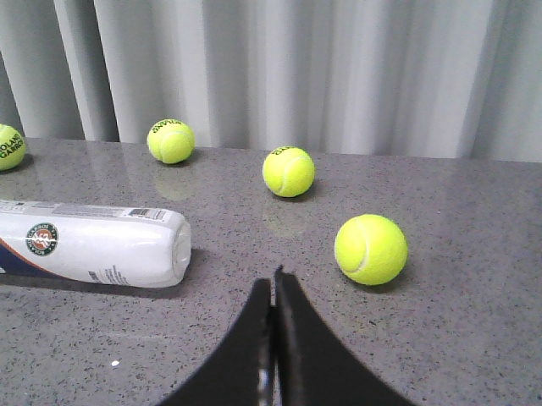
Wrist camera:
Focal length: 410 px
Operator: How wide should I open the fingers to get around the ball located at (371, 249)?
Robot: About 2.6 inches across.
